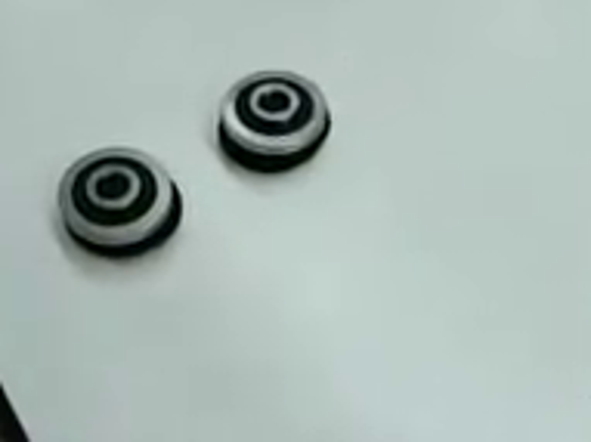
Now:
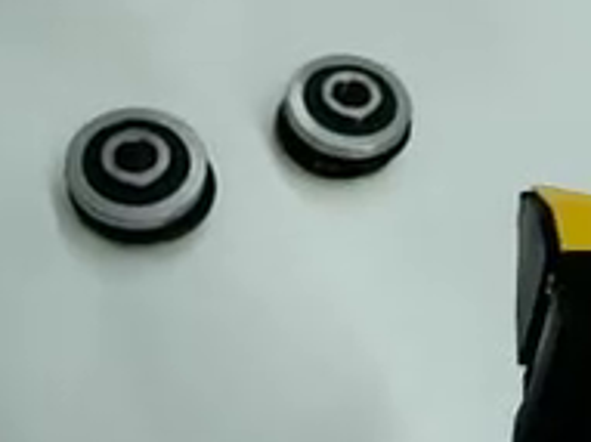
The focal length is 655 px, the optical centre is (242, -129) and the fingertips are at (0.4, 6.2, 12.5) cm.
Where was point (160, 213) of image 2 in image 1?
[140, 228]
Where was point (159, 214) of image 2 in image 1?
[140, 230]
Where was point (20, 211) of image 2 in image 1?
[25, 243]
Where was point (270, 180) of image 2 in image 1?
[223, 184]
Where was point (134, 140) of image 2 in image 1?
[109, 174]
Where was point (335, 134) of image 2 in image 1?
[267, 136]
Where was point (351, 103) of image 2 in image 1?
[275, 109]
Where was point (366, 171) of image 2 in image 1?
[298, 162]
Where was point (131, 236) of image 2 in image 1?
[121, 251]
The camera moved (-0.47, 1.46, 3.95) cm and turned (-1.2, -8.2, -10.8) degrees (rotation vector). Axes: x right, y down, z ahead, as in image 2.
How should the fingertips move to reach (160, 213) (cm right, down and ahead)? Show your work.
Match in image 1: (140, 228)
Lens distortion: too large to triangulate
Depth by eye ≈ 16.2 cm
Right of the camera ≈ -2.3 cm
Down from the camera ≈ 9.4 cm
Offset = (right, down, depth) - fingertips = (-2.3, 9.4, 16.2) - (0.4, 6.2, 12.5) = (-2.7, 3.2, 3.7) cm
Between the fingers? no
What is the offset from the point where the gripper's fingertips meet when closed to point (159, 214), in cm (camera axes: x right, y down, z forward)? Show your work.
Match in image 1: (140, 230)
Lens distortion: too large to triangulate
Depth by eye ≈ 16.1 cm
Right of the camera ≈ -2.3 cm
Down from the camera ≈ 9.4 cm
Offset = (right, down, depth) - fingertips = (-2.3, 9.4, 16.1) - (0.4, 6.2, 12.5) = (-2.7, 3.2, 3.6) cm
Between the fingers? no
